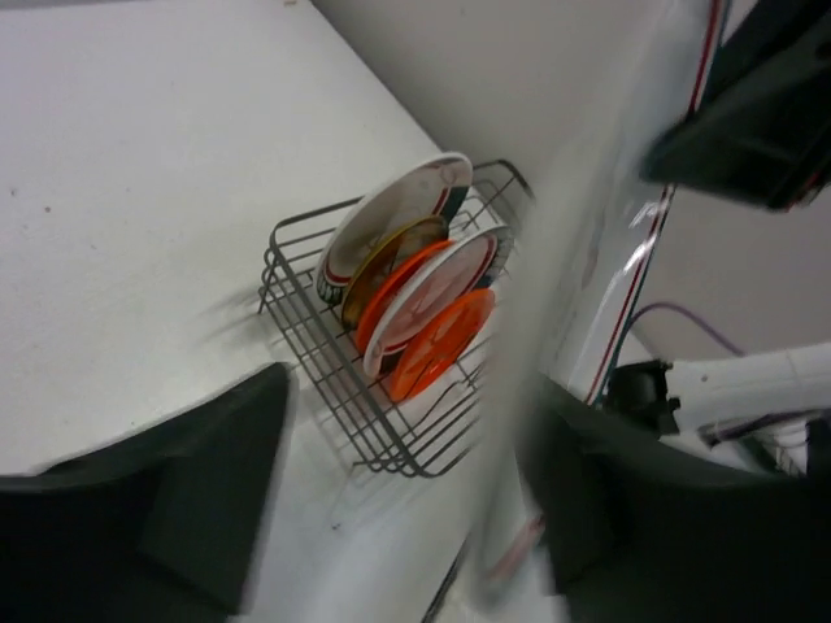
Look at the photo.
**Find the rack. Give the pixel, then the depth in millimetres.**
305,351, 503 mm

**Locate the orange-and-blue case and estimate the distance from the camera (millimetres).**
Orange-and-blue case not visible

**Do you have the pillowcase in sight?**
No

